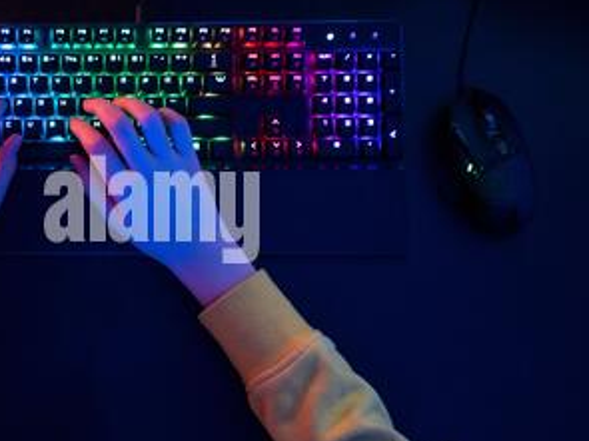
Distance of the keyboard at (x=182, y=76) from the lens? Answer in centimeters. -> 110.9
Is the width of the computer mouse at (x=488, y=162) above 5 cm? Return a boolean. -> true
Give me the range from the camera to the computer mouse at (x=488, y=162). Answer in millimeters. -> 1083
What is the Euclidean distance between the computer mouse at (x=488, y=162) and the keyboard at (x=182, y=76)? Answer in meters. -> 0.275
